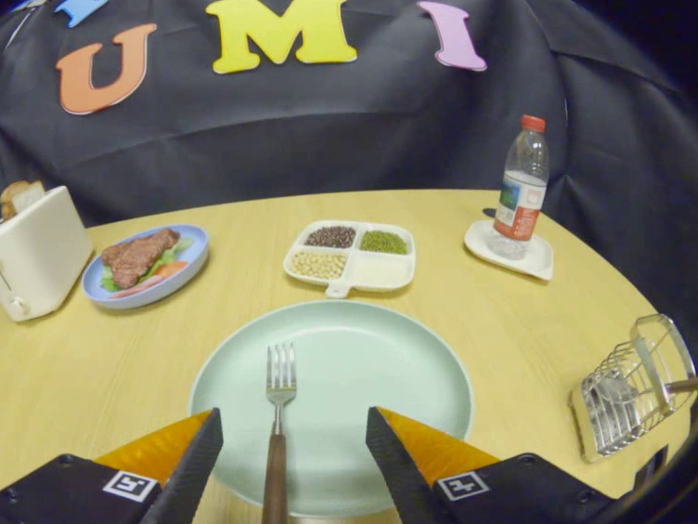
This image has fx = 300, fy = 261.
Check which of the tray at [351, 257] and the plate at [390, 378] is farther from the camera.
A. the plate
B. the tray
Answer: B
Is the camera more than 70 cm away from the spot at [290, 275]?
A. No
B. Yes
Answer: A
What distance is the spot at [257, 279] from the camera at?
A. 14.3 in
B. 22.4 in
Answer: A
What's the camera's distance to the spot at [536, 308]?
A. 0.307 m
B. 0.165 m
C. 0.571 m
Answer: A
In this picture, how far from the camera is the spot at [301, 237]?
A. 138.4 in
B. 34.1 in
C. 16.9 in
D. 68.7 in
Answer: C
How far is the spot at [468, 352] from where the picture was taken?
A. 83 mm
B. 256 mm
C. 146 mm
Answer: B
